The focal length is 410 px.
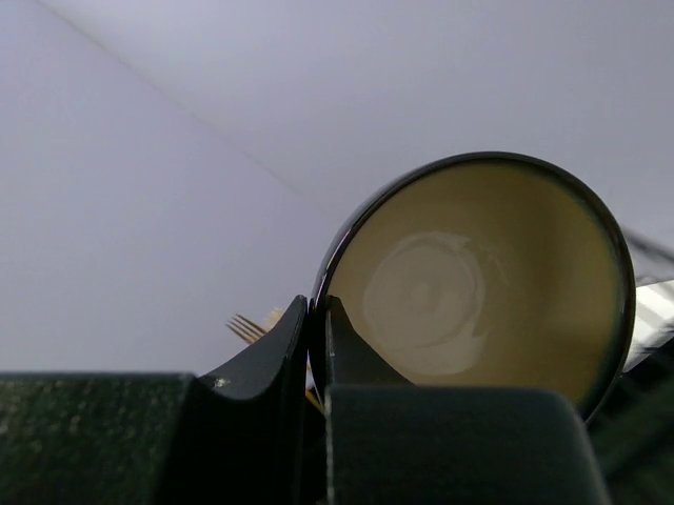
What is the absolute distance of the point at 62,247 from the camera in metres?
0.447

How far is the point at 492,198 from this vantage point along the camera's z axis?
0.157 m

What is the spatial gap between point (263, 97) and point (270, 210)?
6.25 inches

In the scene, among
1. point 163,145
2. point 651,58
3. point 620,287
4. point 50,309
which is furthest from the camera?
point 163,145

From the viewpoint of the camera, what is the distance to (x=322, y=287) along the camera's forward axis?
13.5cm

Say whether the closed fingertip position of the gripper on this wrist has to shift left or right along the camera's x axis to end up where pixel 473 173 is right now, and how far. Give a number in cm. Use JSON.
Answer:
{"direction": "right", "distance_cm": 5.5}

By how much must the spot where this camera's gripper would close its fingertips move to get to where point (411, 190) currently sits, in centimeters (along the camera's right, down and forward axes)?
(3.3, -4.1, 0.1)

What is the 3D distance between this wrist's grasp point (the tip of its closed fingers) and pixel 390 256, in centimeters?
4.2

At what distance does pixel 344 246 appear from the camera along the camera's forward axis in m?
0.137

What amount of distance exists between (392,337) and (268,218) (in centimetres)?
44.8

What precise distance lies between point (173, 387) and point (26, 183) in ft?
1.758

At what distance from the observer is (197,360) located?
1.588ft

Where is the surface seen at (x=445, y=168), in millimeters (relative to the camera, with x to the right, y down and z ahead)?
(39, -30, 144)

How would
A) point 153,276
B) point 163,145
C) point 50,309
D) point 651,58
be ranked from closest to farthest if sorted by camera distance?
1. point 651,58
2. point 50,309
3. point 153,276
4. point 163,145

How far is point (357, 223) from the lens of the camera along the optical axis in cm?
13.8

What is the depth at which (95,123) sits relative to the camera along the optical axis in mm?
504

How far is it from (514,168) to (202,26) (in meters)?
0.467

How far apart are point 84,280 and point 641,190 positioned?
2.022 feet

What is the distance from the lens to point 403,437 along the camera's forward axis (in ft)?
0.102

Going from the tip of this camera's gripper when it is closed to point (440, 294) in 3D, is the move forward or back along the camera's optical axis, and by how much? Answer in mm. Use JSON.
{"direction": "forward", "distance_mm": 34}

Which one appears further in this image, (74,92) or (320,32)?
(74,92)

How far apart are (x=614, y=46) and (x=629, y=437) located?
39.0 cm

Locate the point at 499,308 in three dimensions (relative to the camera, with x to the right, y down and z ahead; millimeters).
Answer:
(73, 24, 183)

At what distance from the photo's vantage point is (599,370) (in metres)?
0.163

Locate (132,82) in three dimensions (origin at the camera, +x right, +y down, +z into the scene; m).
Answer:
(-0.271, -0.230, 0.544)

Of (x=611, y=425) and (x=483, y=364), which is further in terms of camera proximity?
(x=611, y=425)

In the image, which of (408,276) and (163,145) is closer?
(408,276)
